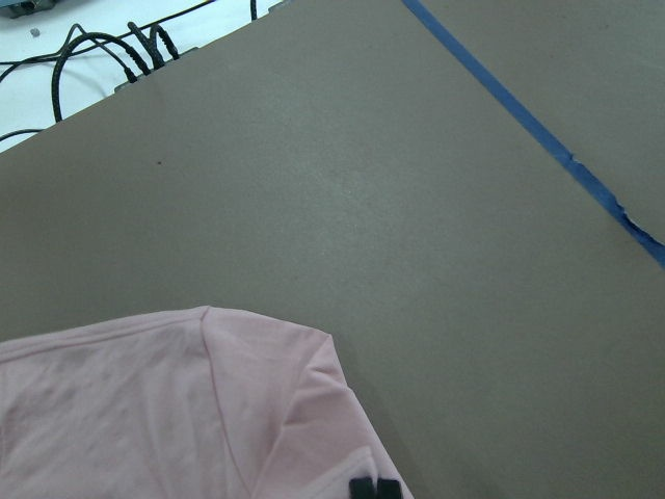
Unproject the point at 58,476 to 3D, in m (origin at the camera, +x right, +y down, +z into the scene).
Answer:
(-0.138, 0.114, 0.239)

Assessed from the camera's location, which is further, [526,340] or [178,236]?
[178,236]

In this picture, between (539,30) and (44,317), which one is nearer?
(44,317)

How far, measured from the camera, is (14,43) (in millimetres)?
540

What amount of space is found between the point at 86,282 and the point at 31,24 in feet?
1.41

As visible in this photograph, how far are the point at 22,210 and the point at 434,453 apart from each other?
0.29 meters

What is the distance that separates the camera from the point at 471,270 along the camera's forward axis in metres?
0.26

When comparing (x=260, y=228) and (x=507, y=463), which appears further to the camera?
(x=260, y=228)

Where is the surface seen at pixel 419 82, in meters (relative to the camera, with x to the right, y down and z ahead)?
(0.057, -0.110, 0.320)

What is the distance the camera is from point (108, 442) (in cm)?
24.4

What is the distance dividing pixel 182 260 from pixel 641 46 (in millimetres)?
324

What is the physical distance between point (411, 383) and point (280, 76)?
8.82 inches

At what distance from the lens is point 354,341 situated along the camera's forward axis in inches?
9.95

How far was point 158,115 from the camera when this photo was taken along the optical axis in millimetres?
333

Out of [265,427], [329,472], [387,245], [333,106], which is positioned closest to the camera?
[329,472]

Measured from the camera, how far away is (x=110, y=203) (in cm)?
30.7

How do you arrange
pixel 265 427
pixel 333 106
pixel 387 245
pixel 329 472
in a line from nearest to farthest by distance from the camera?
pixel 329 472, pixel 265 427, pixel 387 245, pixel 333 106

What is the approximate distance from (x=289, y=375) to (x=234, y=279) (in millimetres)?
66

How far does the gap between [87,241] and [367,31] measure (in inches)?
9.34

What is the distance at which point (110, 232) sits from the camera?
298mm

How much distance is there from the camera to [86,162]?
1.061ft

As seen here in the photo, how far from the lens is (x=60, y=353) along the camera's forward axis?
267 mm

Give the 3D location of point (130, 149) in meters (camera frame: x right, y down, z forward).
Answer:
(-0.137, -0.067, 0.324)
